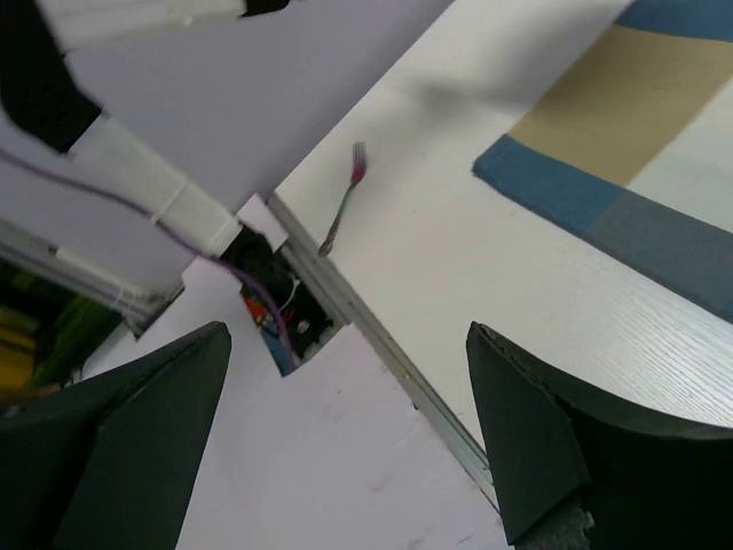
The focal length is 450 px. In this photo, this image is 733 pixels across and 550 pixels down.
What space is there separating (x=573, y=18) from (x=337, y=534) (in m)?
0.72

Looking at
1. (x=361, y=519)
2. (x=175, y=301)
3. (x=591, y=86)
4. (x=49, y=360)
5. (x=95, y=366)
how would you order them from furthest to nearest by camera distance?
(x=49, y=360) → (x=95, y=366) → (x=175, y=301) → (x=591, y=86) → (x=361, y=519)

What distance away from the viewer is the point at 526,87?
606mm

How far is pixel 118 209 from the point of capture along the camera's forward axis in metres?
0.79

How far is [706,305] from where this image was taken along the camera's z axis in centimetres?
36.6

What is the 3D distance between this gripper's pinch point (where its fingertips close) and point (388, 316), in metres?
0.41

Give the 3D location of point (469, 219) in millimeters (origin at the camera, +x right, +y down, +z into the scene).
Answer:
(126, -77, 555)

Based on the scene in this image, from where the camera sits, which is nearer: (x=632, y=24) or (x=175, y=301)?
(x=632, y=24)

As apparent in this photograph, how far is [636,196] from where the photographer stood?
44.2 centimetres

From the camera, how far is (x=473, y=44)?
724 millimetres

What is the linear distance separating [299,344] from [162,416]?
517 mm

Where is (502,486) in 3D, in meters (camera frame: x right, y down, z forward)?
(0.035, 0.052, 0.114)

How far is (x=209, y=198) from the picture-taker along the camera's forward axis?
0.53 meters

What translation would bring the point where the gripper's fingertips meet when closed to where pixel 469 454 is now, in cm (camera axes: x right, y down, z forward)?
(10.2, 14.5, 26.9)

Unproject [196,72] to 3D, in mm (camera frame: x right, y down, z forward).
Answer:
(-282, -346, 735)

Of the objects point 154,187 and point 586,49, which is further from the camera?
point 586,49

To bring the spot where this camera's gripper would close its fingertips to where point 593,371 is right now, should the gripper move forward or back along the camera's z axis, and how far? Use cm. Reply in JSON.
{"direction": "forward", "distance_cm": 24.2}

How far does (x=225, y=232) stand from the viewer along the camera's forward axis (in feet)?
1.79

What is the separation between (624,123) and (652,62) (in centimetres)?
8.9

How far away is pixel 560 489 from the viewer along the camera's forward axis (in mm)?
80

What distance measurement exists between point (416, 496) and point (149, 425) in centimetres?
38.6

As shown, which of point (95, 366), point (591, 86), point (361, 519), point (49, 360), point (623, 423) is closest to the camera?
point (623, 423)

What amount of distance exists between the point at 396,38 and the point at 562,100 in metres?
0.43

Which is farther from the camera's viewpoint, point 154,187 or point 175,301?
point 175,301

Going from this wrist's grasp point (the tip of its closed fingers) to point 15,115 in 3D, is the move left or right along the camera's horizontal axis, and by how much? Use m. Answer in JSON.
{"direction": "left", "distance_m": 0.296}

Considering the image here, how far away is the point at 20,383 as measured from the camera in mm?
3166

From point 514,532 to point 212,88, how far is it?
817 millimetres
